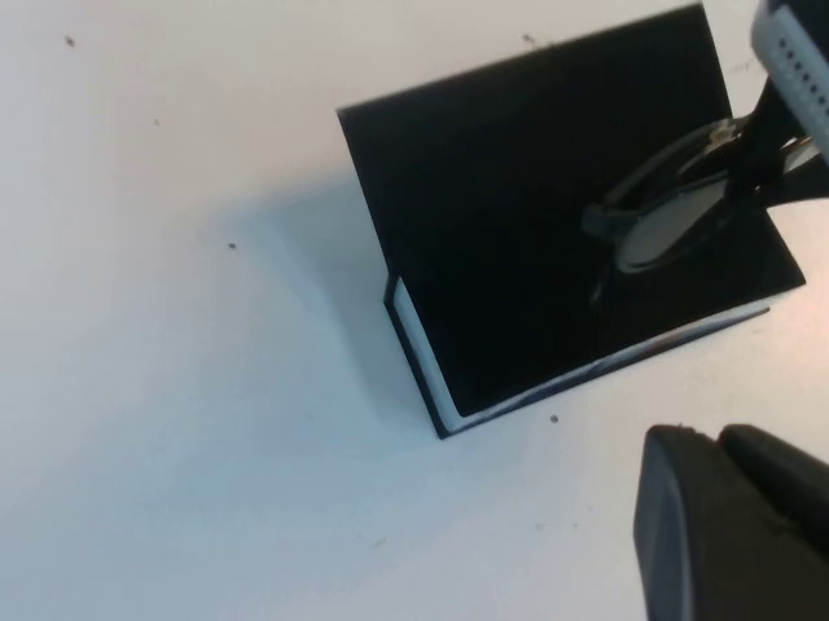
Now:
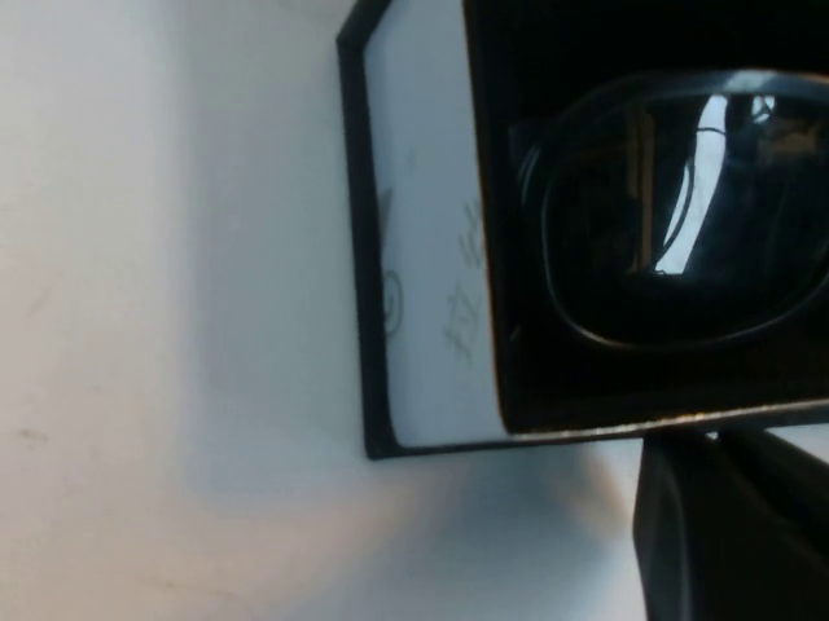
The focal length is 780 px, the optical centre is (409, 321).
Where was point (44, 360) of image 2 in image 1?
[333, 391]
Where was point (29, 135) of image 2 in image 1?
[318, 322]
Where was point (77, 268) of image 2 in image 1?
[338, 361]
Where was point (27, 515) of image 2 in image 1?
[335, 437]
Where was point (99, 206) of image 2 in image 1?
[341, 340]
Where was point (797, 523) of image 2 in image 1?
on the gripper
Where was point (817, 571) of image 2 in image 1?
on the gripper
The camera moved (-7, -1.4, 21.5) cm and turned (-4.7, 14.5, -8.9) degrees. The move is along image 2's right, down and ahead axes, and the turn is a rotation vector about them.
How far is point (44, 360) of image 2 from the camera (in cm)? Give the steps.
In image 1: (333, 391)
Lens distortion: small
Without the rotation = (333, 391) rotated by (4.7, -14.5, 8.9) degrees = (120, 300)
Disparity in x = 120 − 44 = 76 px
Pixels from centre = 120 − 409 = -289 px
Depth = (focal length × move right − pixels from centre × move ahead) / disparity = (780 × (-7) − (-289) × 21.5) / 76 = (-5460 − (-6213.5)) / 76 = 753.5 / 76 = 9.9 cm
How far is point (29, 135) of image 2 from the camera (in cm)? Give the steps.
In image 1: (318, 322)
Lens distortion: small
Without the rotation = (318, 322) rotated by (4.7, -14.5, 8.9) degrees = (113, 225)
Disparity in y = 225 − 135 = 90 px
Pixels from centre = 225 − 321 = -96 px
Depth = (focal length × move down − pixels from centre × move ahead) / disparity = (780 × (-1.4) − (-96) × 21.5) / 90 = (-1092 − (-2064)) / 90 = 972 / 90 = 10.8 cm
